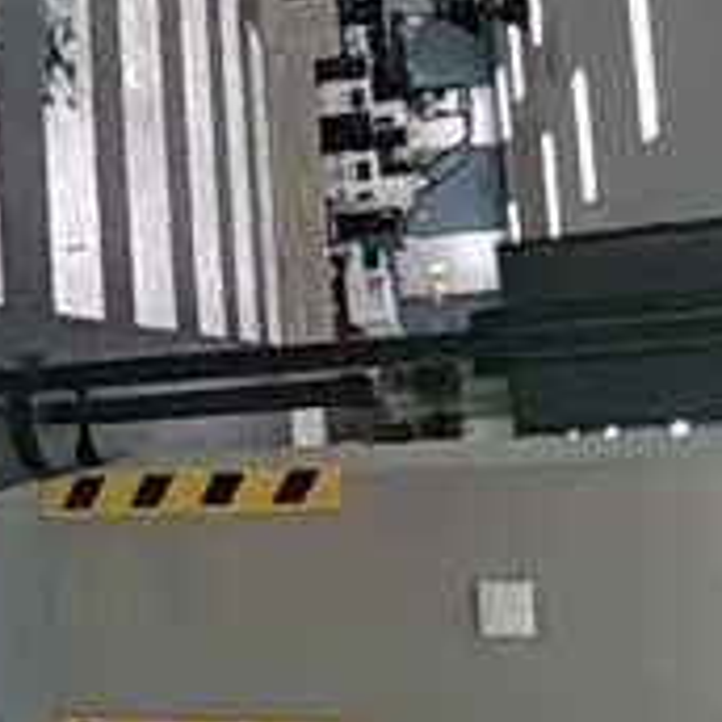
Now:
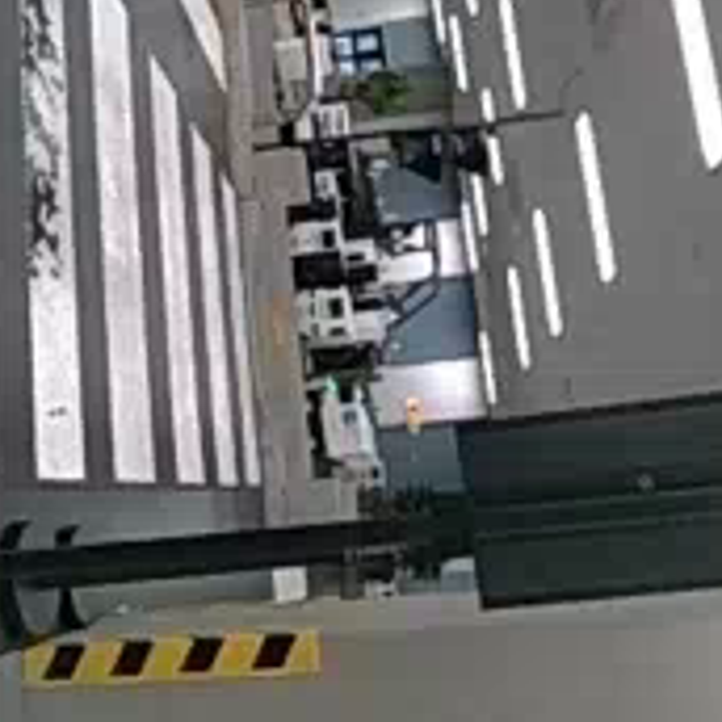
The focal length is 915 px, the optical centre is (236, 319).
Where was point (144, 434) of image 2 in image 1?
[166, 280]
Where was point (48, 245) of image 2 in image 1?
[64, 72]
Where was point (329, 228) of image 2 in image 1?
[358, 88]
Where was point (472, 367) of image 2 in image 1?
[500, 239]
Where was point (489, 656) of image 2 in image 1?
[515, 496]
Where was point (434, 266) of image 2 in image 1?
[466, 133]
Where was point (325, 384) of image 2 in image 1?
[350, 249]
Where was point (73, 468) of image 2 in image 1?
[92, 307]
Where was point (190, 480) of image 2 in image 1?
[212, 333]
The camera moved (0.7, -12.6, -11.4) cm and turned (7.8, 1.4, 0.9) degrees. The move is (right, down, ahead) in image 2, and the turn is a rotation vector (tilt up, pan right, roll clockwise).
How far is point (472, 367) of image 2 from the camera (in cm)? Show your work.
In image 1: (500, 239)
Lens distortion: small
Without the rotation = (500, 239) rotated by (-7.8, -1.4, -0.9) degrees = (475, 360)
Parallax in y = 360 − 367 = -7 px, too small to triangulate
Estimated depth ≈ 909.3 cm
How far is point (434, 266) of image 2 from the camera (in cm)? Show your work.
In image 1: (466, 133)
Lens distortion: small
Without the rotation = (466, 133) rotated by (-7.8, -1.4, -0.9) degrees = (436, 257)
Parallax in y = 257 − 266 = -9 px, too small to triangulate
Estimated depth ≈ 882.3 cm
